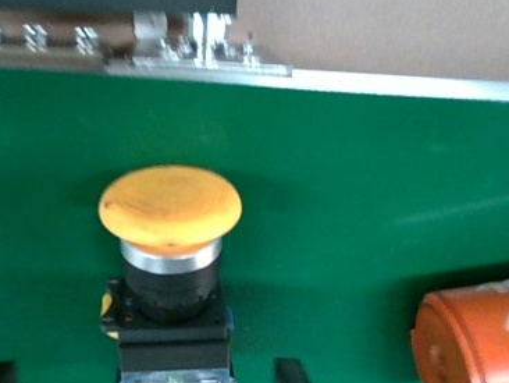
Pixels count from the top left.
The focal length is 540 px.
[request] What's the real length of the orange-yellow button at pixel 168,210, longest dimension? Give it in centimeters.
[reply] About 4.1 cm, I think.
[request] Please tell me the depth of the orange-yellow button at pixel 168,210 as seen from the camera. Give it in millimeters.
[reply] The depth is 152 mm.
